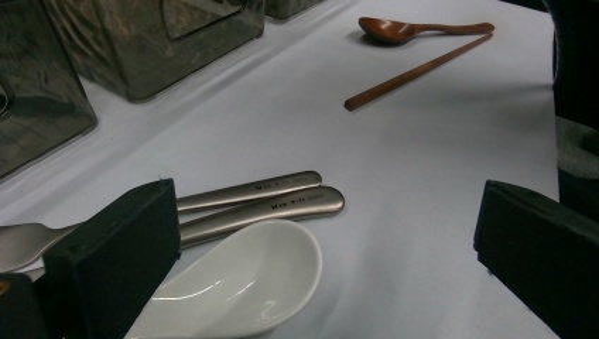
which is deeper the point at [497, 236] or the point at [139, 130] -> the point at [139, 130]
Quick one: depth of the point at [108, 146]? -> 17.9 centimetres
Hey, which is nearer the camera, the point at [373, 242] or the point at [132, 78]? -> the point at [373, 242]
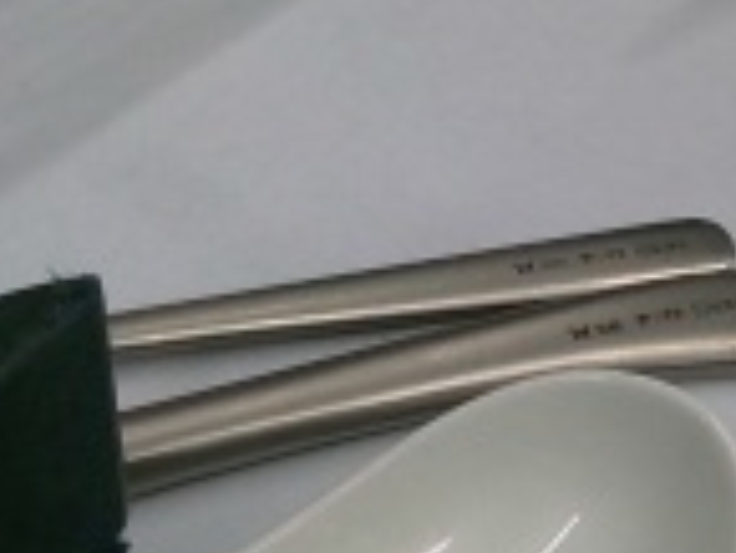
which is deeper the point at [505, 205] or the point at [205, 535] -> the point at [505, 205]
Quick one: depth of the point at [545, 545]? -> 13.5 centimetres
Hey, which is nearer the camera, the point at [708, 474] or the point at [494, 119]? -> the point at [708, 474]
